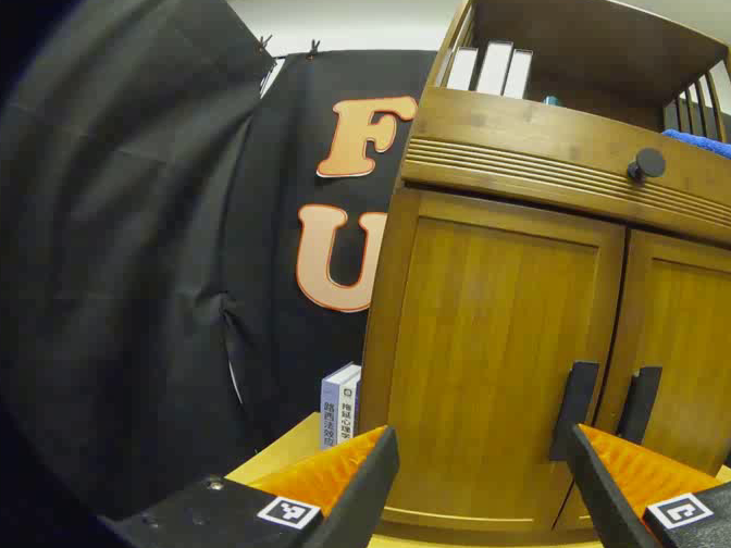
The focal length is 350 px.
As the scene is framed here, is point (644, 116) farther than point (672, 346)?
Yes

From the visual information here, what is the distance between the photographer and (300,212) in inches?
38.39

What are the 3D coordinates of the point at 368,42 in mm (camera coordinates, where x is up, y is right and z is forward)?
(903, -74, 985)

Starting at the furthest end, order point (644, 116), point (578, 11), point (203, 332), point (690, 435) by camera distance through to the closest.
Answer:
point (203, 332) → point (644, 116) → point (578, 11) → point (690, 435)

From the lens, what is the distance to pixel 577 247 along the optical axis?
315 mm

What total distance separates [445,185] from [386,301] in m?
0.153

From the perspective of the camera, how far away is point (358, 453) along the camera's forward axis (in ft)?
0.408

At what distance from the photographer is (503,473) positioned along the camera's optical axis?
332 mm

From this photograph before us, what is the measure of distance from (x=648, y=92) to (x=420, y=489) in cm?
104.2

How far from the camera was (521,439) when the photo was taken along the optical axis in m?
0.327

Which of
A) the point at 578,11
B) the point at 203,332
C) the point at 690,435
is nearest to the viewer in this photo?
the point at 690,435

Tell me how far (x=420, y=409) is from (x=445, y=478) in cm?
11.8

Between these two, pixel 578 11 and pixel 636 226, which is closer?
pixel 636 226

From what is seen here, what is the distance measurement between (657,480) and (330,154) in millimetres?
1019

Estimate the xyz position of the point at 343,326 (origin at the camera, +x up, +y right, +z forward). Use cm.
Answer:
(-16.0, -6.5, 94.4)

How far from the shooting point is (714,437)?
239 mm

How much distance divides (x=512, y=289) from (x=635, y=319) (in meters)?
0.150

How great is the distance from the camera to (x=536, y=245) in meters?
0.328

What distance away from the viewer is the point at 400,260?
359 mm

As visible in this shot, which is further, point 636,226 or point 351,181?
point 351,181

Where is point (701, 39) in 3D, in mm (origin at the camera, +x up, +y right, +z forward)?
(559, 597, 284)

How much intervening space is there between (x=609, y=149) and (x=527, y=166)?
0.109 metres

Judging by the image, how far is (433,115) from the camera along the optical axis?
36.2 centimetres
